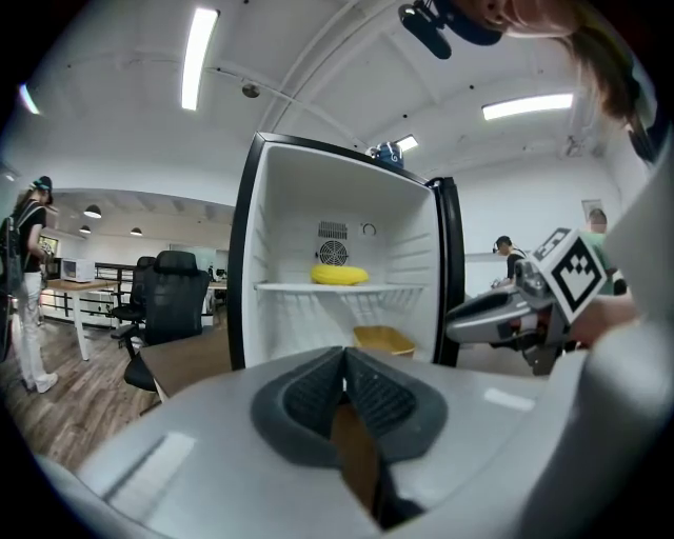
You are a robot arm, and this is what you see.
Q1. between the spot at pixel 213,182 and the spot at pixel 418,150 which is further from camera
A1. spot at pixel 418,150

Q2. Distance from the spot at pixel 418,150 to the spot at pixel 213,182 (centimeters)? Roughly is fine.
A2. 379

Q3. Depth of the spot at pixel 403,313 from the viewer (centimeters)? Roughly is fine.
A3. 42

Q4. Please tell me the depth of the spot at pixel 313,259 as seen from the camera. Measure in centimeters. Roughly is fine.
A4. 45

Q5. What's the distance from my viewpoint to the spot at pixel 234,196 (centimeters)? Roughly is fine.
A5. 237

Q6. Can you tell how far the spot at pixel 300,346 is from the camera (centimeters)? Roughly is fine.
A6. 41

